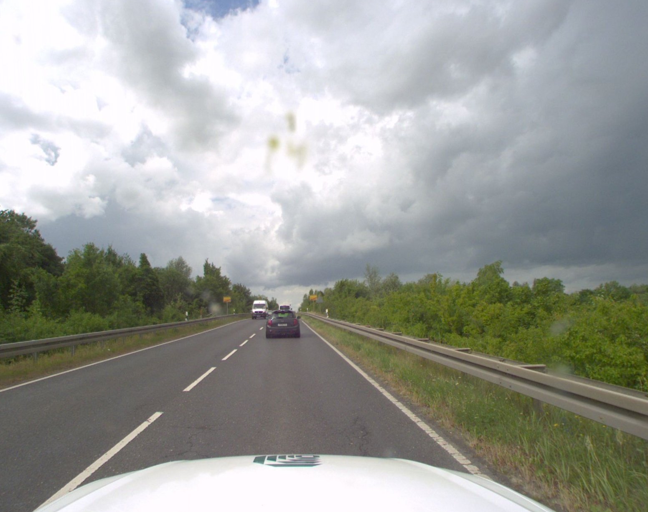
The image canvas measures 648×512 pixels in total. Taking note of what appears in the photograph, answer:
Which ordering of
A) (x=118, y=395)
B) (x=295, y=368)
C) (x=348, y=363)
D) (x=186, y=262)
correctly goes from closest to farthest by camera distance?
1. (x=118, y=395)
2. (x=295, y=368)
3. (x=348, y=363)
4. (x=186, y=262)

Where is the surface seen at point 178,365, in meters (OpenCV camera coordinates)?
(-3.93, 2.89, 10.23)

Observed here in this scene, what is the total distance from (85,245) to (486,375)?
22.0 m

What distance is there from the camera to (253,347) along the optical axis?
15240mm

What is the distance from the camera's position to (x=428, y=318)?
15679mm

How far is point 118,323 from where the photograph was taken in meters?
19.1

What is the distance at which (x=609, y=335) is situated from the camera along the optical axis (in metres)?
7.01

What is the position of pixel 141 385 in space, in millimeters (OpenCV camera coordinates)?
(-3638, 2524, 7475)

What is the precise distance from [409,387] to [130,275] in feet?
95.4

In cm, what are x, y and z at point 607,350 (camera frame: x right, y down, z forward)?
(421, 144, 647)

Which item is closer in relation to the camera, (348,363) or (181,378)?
(181,378)

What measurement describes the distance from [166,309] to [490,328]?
27.7m

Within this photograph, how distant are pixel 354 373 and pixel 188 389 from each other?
3681 mm

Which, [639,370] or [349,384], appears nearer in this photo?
[639,370]

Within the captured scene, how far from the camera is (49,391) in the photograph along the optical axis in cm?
684

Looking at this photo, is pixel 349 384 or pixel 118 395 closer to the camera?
pixel 118 395

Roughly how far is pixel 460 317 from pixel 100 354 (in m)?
11.6

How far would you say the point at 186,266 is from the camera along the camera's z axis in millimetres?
71830

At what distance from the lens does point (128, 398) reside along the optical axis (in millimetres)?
6346

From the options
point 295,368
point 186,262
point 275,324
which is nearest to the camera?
point 295,368

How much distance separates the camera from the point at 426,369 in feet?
24.9

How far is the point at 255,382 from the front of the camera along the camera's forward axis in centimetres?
782

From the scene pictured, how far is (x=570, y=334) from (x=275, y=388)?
518 centimetres
